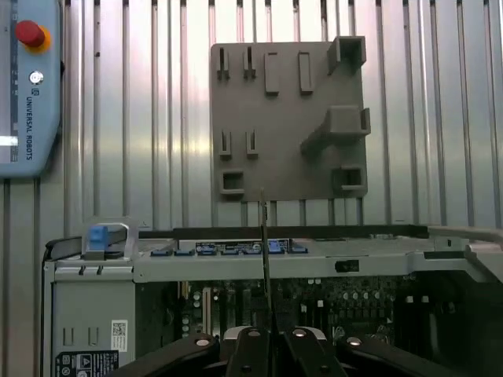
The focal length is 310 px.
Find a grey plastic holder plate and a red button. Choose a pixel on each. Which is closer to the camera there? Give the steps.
Grey plastic holder plate: at (291, 125), depth: about 42.0 cm
Red button: at (30, 34), depth: about 36.9 cm
Compare the depths: 36.9 < 42.0
Answer: red button
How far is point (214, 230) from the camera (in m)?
0.407
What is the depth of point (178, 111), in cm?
42.4
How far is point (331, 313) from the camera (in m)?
0.399
